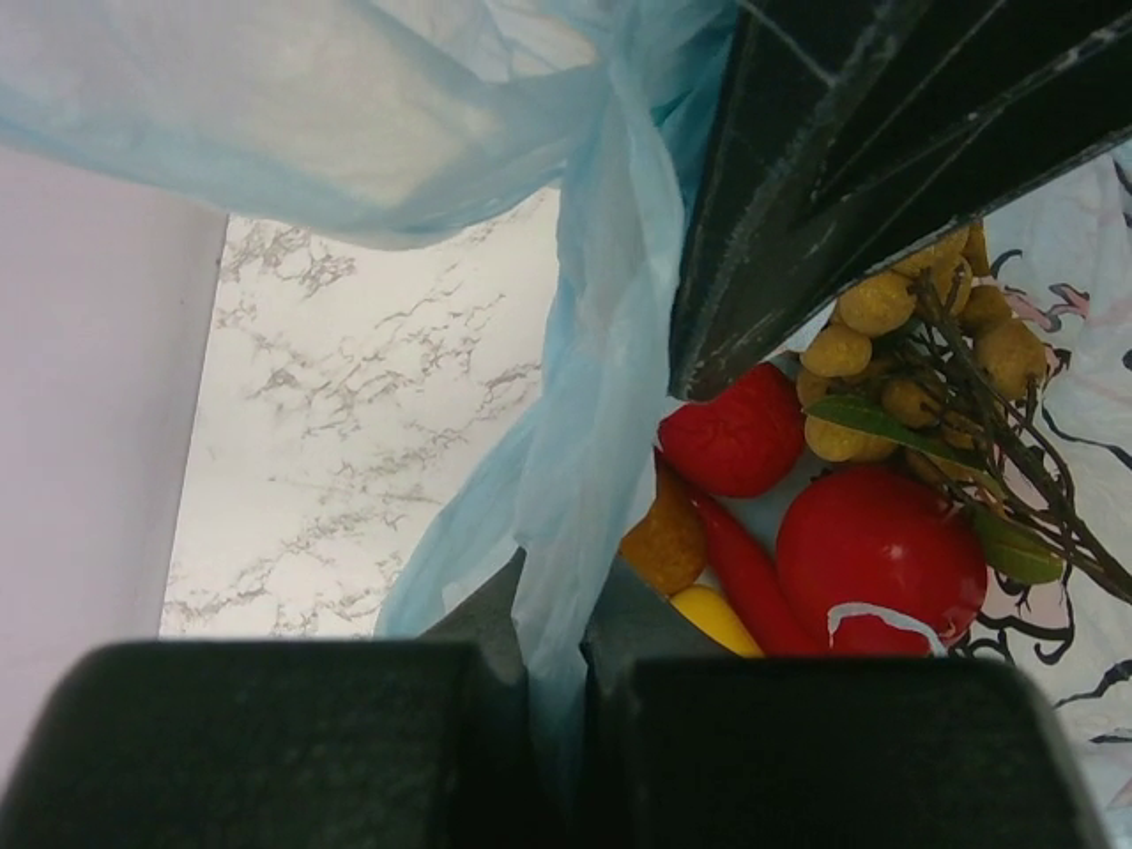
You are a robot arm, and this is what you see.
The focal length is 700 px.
Operator: To shove the red round plastic fruit at column 867, row 535 toward the middle of the image, which side of it do you press on, left or right?
(a) left
(b) right
Robot: (b)
Operator: If someone accidentally deleted half the image and the red round plastic fruit at column 867, row 535 vanished, which half went, left or right?
(a) right
(b) left
Robot: (a)
